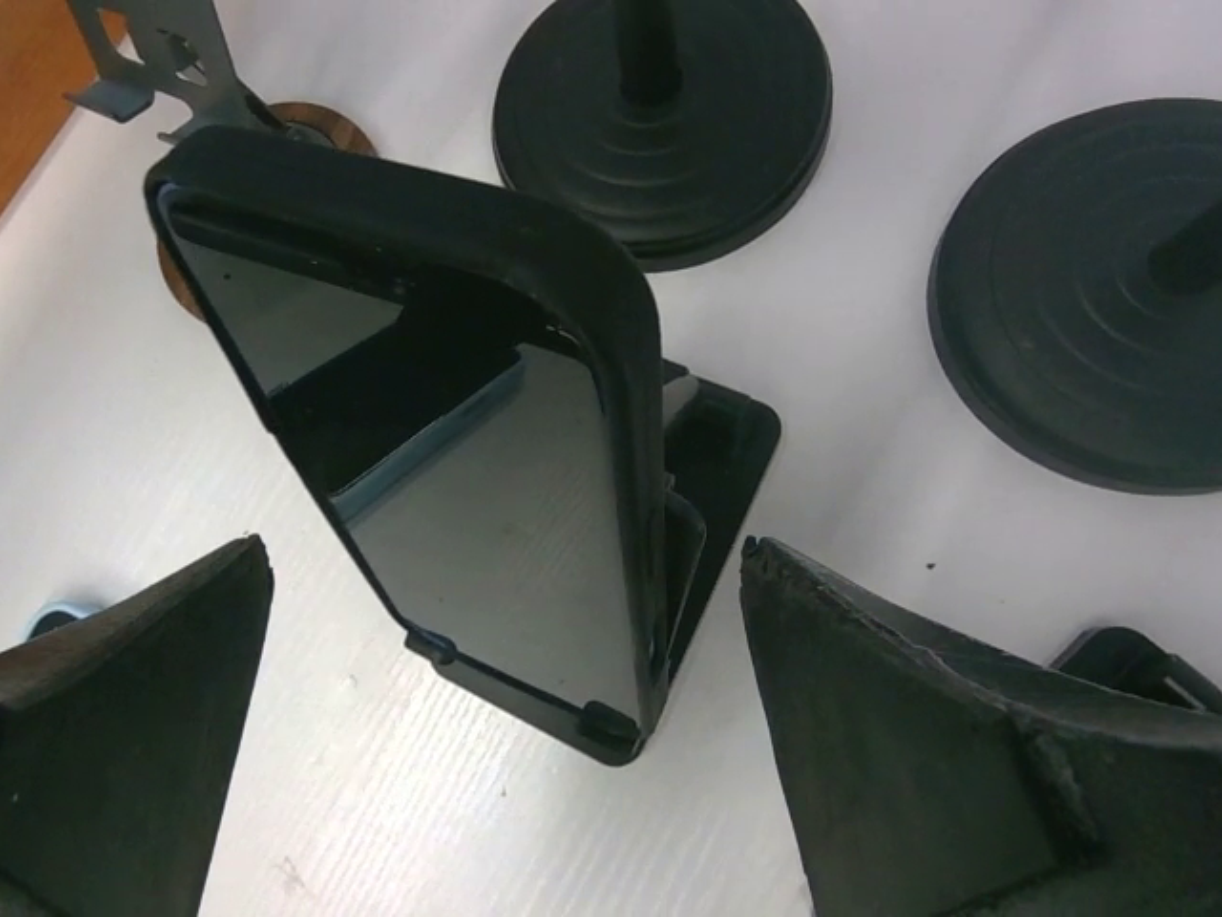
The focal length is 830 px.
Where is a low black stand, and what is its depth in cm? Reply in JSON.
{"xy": [665, 94], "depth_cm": 25.9}
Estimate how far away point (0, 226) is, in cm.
34.6
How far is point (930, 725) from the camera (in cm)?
8.2
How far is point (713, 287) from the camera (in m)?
0.264
